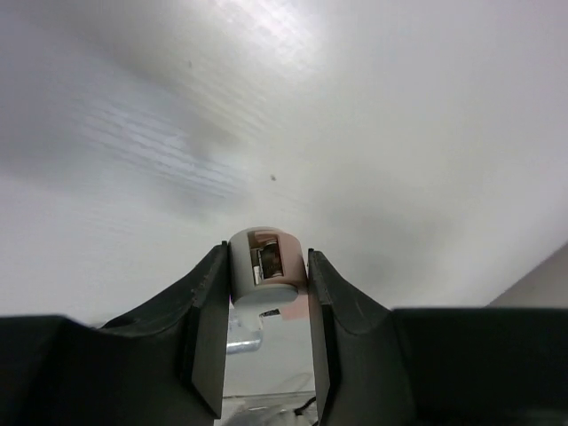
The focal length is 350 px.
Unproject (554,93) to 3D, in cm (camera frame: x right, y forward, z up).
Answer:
(21.8, 28.1, 9.8)

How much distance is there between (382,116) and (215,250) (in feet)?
0.496

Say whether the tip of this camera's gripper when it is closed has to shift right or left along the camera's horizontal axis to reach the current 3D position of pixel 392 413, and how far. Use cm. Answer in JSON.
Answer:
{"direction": "right", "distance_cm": 2.1}

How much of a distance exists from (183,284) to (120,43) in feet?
0.375

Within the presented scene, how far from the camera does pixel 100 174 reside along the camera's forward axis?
0.603 feet

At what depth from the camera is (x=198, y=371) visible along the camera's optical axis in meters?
0.086

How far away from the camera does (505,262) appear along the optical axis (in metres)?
0.473

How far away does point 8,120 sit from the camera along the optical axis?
0.153 m

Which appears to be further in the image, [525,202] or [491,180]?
[525,202]

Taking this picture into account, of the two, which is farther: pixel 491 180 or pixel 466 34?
pixel 491 180

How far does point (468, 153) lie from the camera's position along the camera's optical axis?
28.8cm

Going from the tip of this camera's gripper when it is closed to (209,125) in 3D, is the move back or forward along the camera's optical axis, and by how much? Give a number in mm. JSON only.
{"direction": "forward", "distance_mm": 40}

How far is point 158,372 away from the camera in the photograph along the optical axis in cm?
6.1

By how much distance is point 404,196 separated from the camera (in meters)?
0.294

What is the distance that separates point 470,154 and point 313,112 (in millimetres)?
162

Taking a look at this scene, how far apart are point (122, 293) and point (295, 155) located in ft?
0.509

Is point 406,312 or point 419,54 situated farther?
point 419,54

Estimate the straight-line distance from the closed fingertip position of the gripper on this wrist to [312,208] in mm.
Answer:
117

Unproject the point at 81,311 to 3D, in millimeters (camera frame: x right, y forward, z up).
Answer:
(-145, 242, -68)

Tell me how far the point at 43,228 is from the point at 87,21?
4.48 inches

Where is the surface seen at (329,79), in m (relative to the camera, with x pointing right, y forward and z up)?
(0.024, 0.199, 0.077)

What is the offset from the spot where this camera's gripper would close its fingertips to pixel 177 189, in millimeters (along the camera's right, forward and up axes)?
(-59, 58, 33)

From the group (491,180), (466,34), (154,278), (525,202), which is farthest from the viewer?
(525,202)

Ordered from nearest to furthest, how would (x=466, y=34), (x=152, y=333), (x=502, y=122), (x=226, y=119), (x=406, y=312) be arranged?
(x=406, y=312) < (x=152, y=333) < (x=226, y=119) < (x=466, y=34) < (x=502, y=122)

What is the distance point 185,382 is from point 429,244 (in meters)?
0.334

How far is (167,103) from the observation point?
173 mm

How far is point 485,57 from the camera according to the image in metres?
0.230
